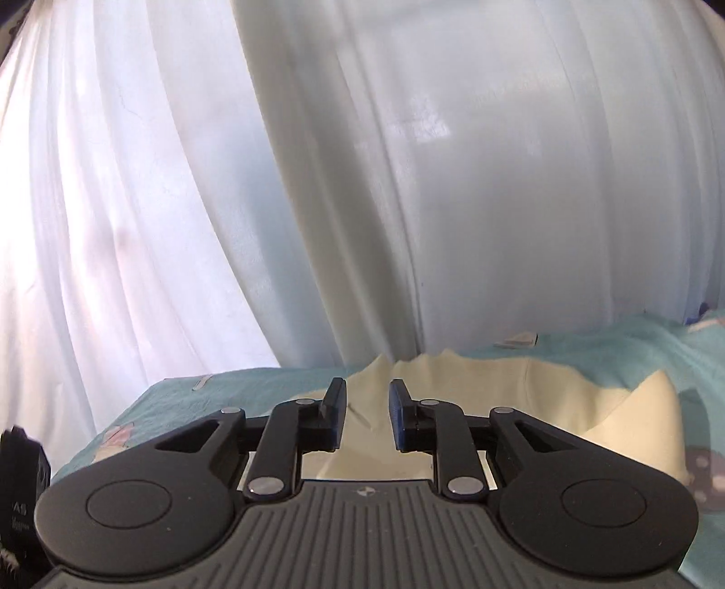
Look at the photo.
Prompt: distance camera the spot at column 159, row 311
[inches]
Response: 29.3 in

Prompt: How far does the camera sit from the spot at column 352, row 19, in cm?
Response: 37.0 cm

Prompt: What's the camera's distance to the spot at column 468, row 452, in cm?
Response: 6.9 cm

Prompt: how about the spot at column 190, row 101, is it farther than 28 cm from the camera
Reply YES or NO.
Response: YES

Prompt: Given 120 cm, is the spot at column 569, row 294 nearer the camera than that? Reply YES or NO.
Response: YES

